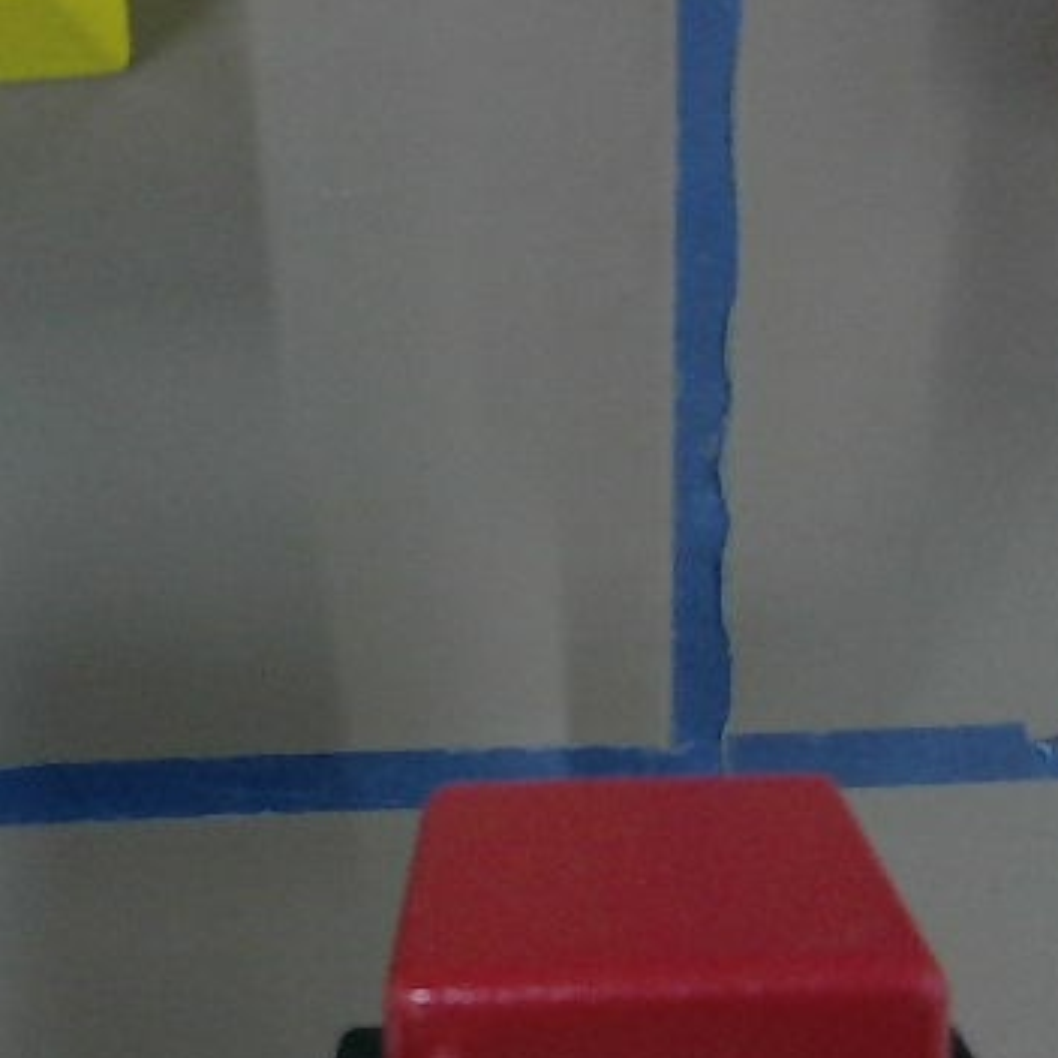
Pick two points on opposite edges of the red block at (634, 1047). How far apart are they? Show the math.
Real size ≈ 5.0 cm
Edge pixels: (389, 1047), (948, 1047)
Apparent size = 948 − 389 = 559 px
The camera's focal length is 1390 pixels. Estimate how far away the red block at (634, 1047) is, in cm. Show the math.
Distance = focal length × real size / apparent size = 1390 × 5.0 / 559 = 12.4 cm
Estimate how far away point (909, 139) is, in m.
0.215
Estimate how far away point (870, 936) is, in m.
0.130
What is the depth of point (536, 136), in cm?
21.2
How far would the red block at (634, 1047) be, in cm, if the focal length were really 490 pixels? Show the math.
Distance = focal length × real size / apparent size = 490 × 5.0 / 559 = 4.4 cm
